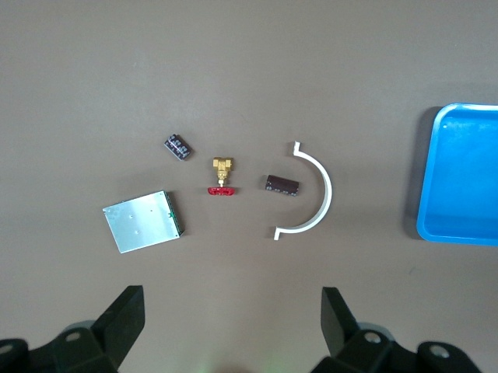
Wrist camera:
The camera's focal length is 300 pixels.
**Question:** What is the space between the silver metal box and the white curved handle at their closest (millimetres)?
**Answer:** 184

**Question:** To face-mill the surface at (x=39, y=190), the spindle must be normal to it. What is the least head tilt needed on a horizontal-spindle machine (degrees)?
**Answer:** 90

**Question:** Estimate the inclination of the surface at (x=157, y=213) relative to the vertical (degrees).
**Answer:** 89

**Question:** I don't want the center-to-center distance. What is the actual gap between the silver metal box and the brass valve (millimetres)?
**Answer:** 102

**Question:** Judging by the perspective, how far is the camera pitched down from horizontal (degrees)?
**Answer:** 80

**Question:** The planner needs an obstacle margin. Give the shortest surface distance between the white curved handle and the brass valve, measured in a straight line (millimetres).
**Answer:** 112

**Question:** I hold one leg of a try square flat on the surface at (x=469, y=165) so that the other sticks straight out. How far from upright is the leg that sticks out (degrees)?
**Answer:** 0

